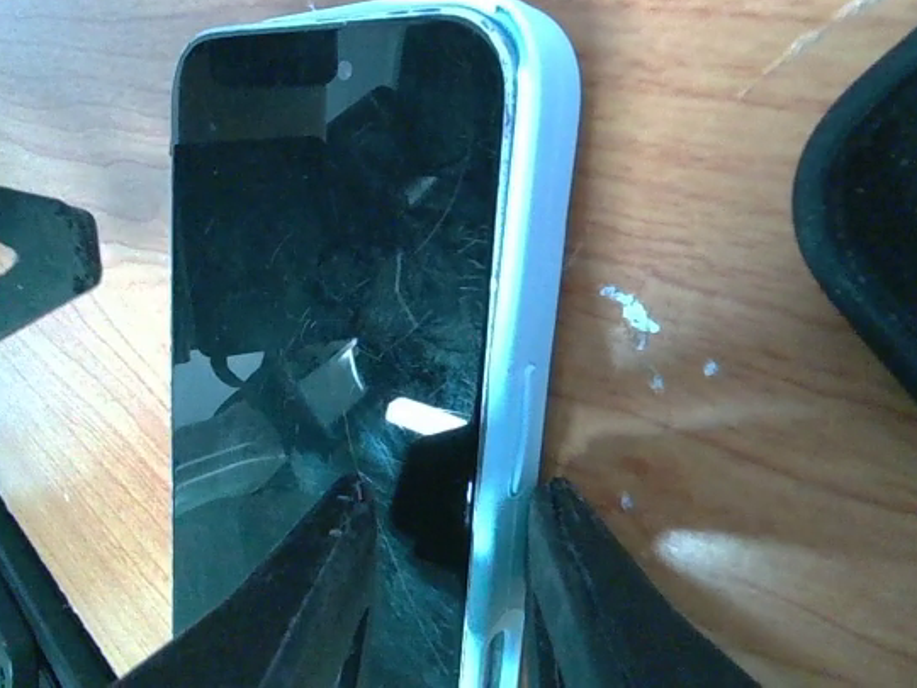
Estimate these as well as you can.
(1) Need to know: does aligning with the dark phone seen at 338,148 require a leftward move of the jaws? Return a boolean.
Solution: true
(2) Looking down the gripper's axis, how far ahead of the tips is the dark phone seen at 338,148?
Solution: roughly 2.6 centimeters
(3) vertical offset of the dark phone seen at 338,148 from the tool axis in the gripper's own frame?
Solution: up by 4.4 centimeters
